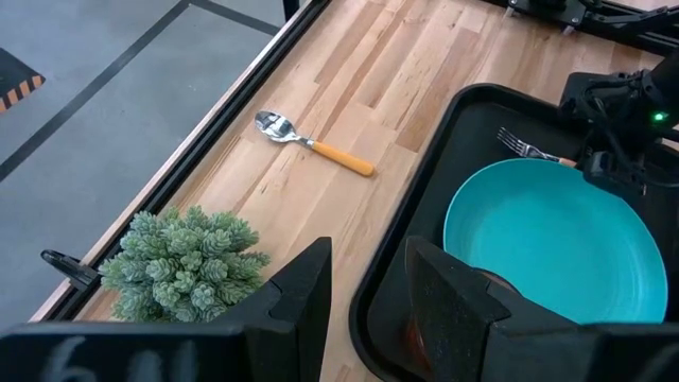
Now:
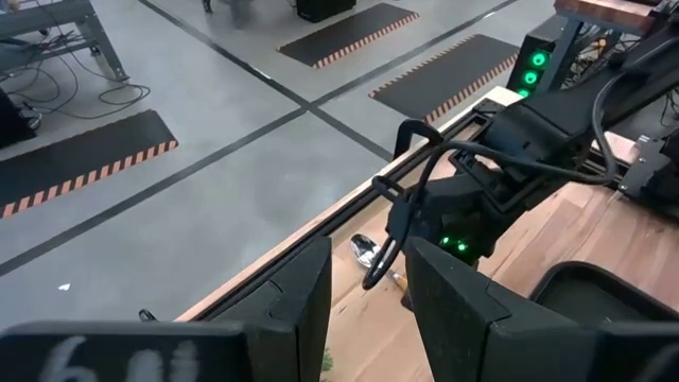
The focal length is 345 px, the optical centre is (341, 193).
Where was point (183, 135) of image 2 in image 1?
[46, 66]
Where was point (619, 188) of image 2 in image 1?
[509, 4]
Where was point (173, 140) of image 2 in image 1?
[36, 75]
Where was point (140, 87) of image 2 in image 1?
out of view
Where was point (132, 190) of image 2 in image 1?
[11, 145]
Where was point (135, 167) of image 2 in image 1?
[3, 117]
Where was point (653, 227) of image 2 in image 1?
[540, 37]
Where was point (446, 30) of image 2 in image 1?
out of view
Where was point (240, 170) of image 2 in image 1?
[134, 91]
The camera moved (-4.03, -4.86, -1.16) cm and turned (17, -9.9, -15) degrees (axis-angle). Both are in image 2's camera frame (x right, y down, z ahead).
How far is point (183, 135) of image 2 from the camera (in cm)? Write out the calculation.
Match in image 1: (46, 66)
Lens distortion: small
With the camera's turn undone = (46, 66) rotated by (-17, 9.9, 15) degrees = (176, 129)
Disparity in x = 176 - 183 = -7 px, too small to triangulate
Estimated depth ≈ 217.9 cm
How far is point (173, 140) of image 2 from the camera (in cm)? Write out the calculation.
Match in image 1: (36, 75)
Lens distortion: small
With the camera's turn undone = (36, 75) rotated by (-17, 9.9, 15) degrees = (166, 134)
Disparity in x = 166 - 173 = -7 px, too small to triangulate
Estimated depth ≈ 213.5 cm
